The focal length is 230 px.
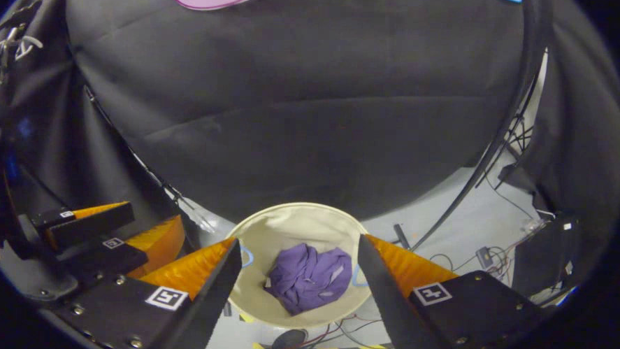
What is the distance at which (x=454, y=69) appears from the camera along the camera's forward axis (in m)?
0.444

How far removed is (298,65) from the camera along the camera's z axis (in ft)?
1.484

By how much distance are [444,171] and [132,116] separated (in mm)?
1111

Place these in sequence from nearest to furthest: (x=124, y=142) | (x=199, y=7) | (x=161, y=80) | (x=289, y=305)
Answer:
(x=199, y=7) < (x=161, y=80) < (x=124, y=142) < (x=289, y=305)

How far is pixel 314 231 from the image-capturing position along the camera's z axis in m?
0.709

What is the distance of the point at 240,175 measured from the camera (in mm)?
736

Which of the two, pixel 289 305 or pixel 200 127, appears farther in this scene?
pixel 289 305

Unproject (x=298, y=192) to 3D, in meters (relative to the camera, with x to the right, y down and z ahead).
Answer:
(-0.041, 0.078, 0.835)

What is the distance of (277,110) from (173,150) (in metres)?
0.342

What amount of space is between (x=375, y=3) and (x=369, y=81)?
0.223 meters

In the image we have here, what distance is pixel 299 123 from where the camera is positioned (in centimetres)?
58.1

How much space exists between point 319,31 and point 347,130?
12.32 inches

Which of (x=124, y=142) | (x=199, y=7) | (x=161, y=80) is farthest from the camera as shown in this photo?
(x=124, y=142)

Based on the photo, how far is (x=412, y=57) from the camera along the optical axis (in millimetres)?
429

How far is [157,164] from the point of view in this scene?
58.3 centimetres

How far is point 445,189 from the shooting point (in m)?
1.069

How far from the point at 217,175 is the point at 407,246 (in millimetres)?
852

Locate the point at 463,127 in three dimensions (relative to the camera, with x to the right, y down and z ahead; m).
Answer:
(0.527, -0.162, 0.613)

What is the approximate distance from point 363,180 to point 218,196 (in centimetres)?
54.3

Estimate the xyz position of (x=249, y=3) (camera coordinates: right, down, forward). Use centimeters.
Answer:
(-12.1, -40.1, 32.0)

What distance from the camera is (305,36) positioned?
39.6 cm

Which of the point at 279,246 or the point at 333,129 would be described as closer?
the point at 333,129

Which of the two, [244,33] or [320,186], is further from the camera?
[320,186]
